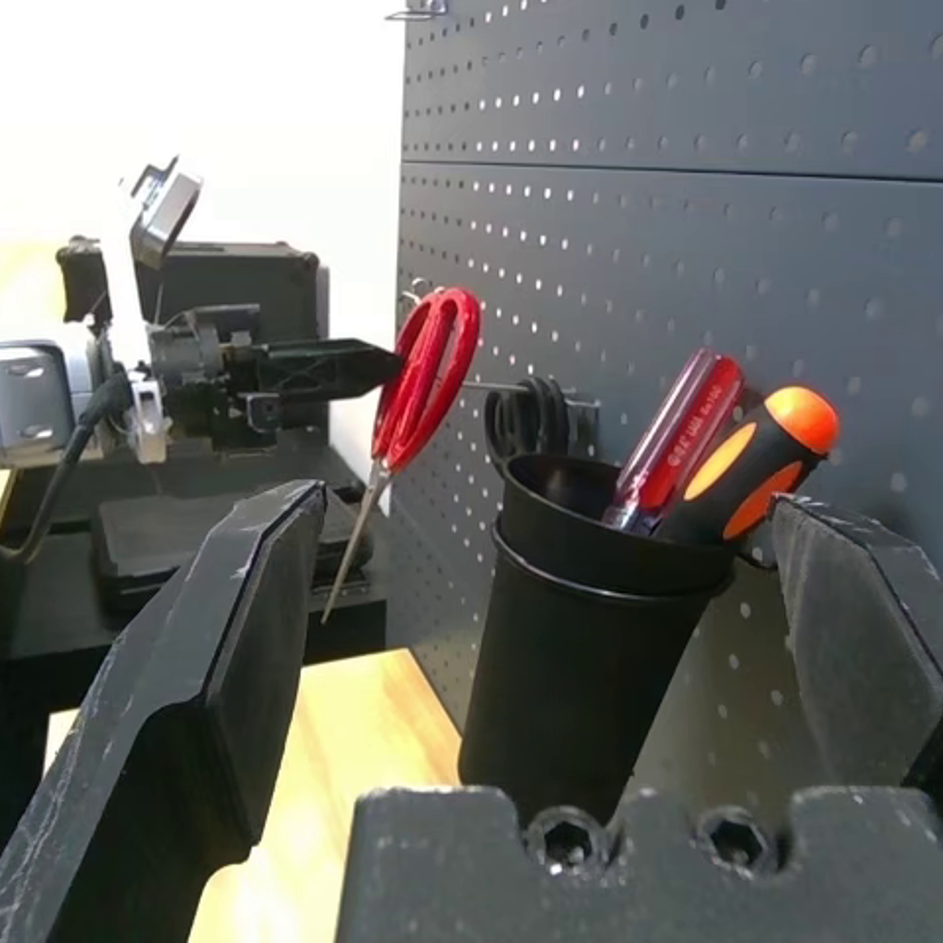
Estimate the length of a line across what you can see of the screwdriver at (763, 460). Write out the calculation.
Actual size: about 5.7 cm
Edge pixels: (685, 543), (822, 399)
Size in pixels = sqrt((822 - 685)^2 + (543 - 399)^2) = 199 px
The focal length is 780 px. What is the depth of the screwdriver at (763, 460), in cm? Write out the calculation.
Depth = focal length * actual size / size in pixels = 780 * 5.7 / 199 = 22.3 cm
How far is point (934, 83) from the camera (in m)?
0.22
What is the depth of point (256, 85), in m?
1.77
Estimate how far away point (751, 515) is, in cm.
23.3
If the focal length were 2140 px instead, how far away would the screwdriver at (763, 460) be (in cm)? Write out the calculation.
Depth = focal length * actual size / size in pixels = 2140 * 5.7 / 199 = 61.3 cm
